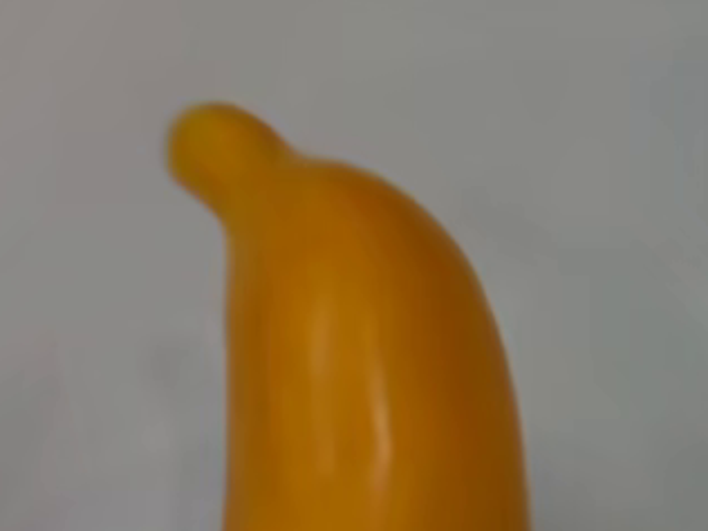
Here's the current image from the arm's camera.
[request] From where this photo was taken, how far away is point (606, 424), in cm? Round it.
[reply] About 29 cm from the camera.
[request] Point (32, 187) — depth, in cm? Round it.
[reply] 37 cm or so.
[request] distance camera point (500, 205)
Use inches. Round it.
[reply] Its depth is about 13 in.
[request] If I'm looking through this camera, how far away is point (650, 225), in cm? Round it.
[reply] 31 cm from the camera.
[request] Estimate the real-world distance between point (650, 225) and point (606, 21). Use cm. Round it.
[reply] roughly 6 cm
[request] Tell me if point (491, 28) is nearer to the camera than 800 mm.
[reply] Yes.
